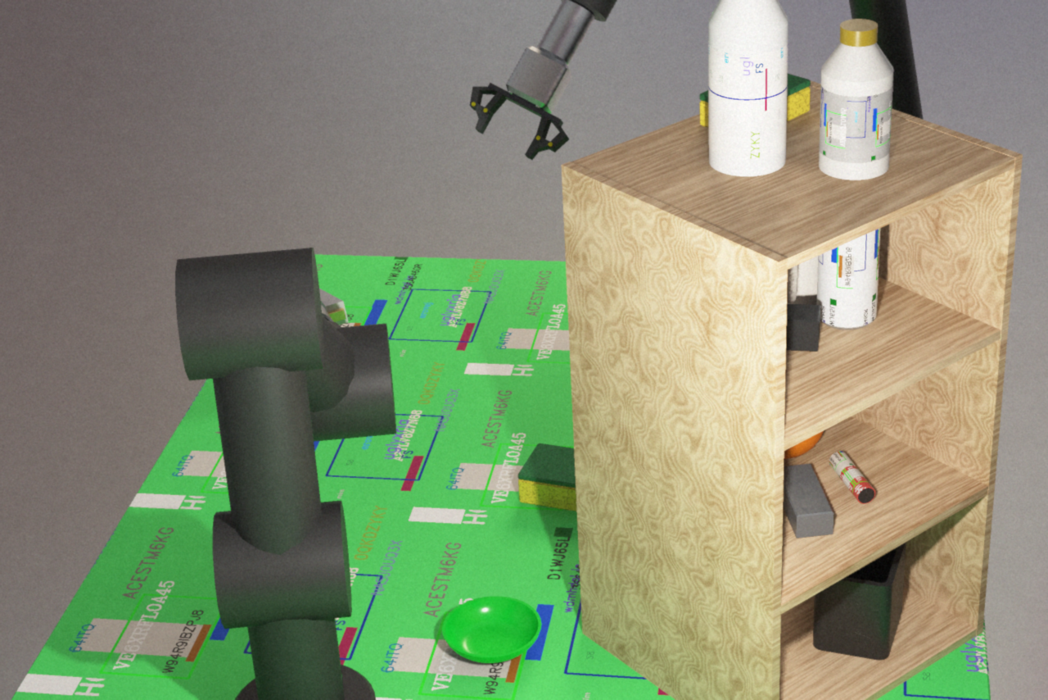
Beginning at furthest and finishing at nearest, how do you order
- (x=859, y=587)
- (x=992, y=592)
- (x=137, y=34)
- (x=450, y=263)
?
(x=137, y=34) > (x=992, y=592) > (x=450, y=263) > (x=859, y=587)

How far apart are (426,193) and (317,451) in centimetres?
277.9

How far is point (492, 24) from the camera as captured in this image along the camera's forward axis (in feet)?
19.779

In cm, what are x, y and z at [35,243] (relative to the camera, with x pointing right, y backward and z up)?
(-123.3, -477.0, 27.0)

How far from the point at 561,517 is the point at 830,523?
430mm

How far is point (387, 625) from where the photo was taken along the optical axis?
1.892 metres

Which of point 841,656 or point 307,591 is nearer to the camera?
point 307,591

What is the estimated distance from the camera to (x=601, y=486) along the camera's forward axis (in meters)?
1.744

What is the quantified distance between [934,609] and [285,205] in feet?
10.720

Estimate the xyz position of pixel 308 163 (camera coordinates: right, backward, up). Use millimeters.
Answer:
(-585, -5124, 505)

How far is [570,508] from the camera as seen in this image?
6.723 ft

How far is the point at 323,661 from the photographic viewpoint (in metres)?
1.682

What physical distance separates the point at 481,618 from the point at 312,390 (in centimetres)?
36.4

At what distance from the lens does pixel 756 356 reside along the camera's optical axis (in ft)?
4.914

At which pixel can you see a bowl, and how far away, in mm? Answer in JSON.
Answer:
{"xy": [491, 629], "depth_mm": 1871}

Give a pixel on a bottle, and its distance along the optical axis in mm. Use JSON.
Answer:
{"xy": [856, 105], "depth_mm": 1530}

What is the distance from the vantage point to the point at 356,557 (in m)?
1.996

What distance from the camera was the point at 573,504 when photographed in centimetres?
204.5

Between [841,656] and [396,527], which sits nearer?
[841,656]
